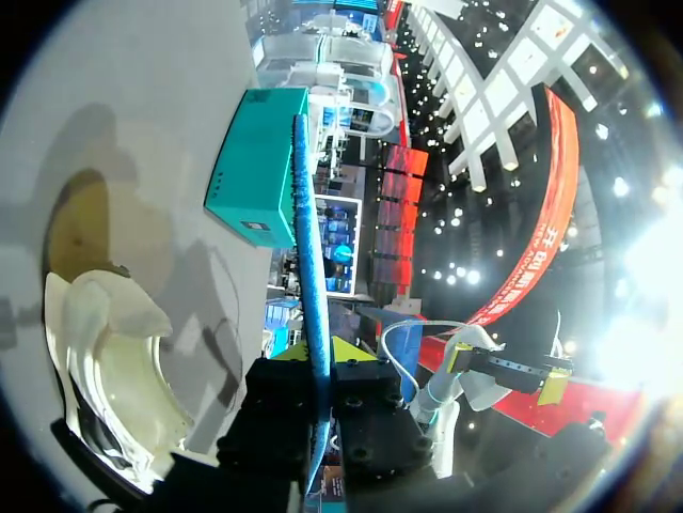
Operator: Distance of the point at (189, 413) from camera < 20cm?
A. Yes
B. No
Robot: B.
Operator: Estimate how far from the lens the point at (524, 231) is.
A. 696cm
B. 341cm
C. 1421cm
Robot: B.
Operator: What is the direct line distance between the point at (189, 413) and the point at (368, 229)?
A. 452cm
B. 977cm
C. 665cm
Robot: C.
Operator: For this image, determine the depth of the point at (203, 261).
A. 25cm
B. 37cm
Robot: B.
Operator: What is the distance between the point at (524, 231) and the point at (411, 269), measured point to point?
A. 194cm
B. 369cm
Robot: B.
